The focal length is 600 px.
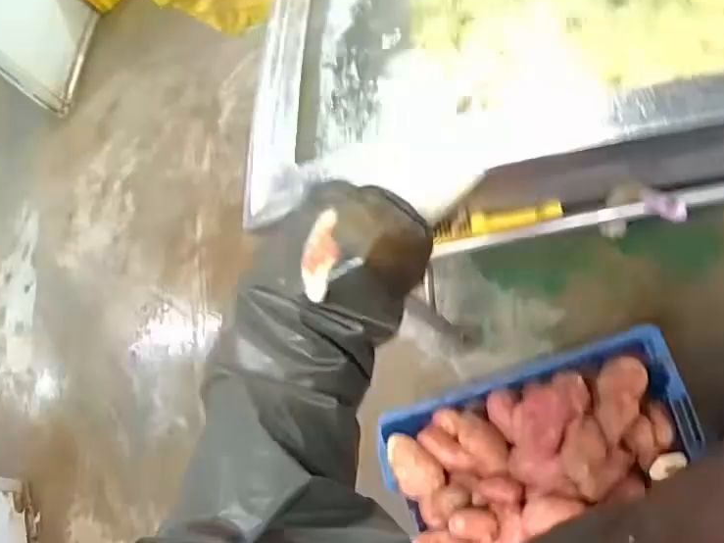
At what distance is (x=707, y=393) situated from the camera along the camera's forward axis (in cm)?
115.3

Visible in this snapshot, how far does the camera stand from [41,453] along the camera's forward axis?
192.4cm

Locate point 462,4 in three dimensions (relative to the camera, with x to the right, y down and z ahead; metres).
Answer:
(0.133, -0.415, 0.865)

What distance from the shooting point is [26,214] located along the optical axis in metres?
2.67

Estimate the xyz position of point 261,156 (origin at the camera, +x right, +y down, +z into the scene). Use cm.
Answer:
(-14.0, -15.0, 79.5)

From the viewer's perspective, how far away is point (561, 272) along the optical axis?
138.3 centimetres

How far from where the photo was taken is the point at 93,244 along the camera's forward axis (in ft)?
7.24

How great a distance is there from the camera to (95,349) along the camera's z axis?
2.06 metres

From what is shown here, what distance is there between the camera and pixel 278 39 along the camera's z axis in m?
0.88

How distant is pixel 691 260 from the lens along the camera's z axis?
1187mm

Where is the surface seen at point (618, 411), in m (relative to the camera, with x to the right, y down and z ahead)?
(0.431, 0.245, 0.944)

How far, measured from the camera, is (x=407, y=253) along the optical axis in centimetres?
39.5
